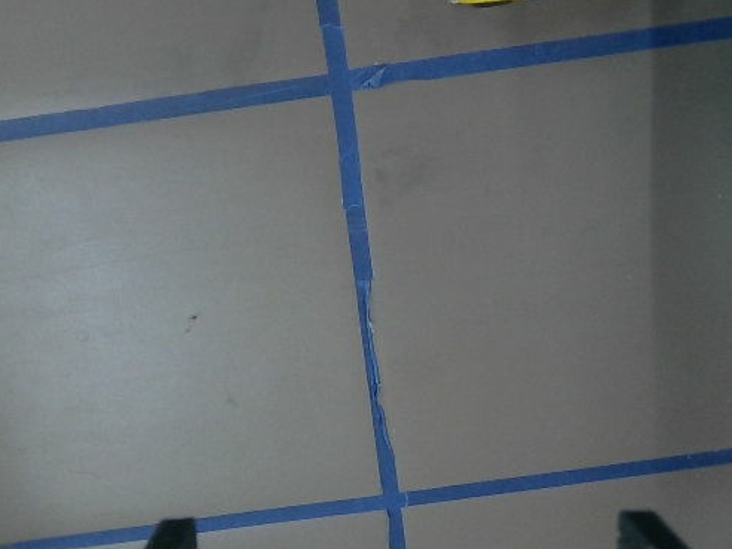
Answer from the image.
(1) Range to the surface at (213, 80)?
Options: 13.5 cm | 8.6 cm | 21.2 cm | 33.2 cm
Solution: 33.2 cm
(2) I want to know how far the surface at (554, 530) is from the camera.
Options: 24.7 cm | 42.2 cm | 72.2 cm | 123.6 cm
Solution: 42.2 cm
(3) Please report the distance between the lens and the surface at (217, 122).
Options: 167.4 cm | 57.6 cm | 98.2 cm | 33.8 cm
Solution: 33.8 cm
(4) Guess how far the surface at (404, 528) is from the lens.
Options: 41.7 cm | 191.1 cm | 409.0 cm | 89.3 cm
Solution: 41.7 cm
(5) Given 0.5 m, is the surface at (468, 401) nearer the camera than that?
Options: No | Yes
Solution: Yes
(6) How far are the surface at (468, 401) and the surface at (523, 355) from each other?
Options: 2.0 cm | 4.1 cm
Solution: 4.1 cm
